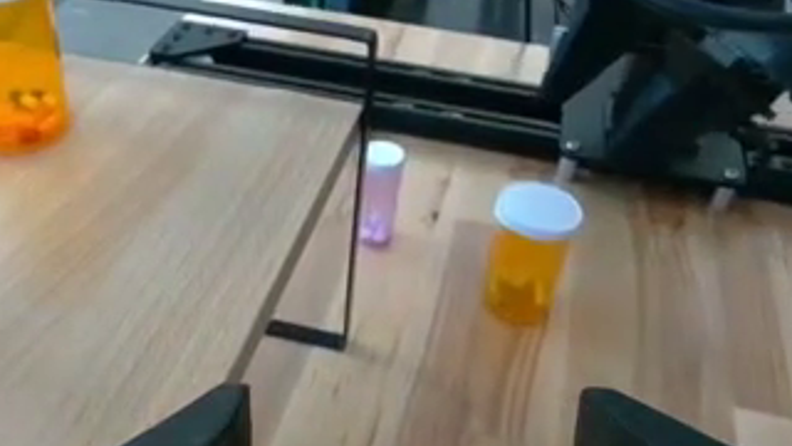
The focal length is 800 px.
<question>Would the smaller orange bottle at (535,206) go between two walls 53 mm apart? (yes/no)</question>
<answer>Yes.</answer>
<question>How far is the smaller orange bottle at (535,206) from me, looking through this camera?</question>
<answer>I'd estimate 425 mm.</answer>
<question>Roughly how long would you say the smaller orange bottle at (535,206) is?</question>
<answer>Approximately 81 mm.</answer>
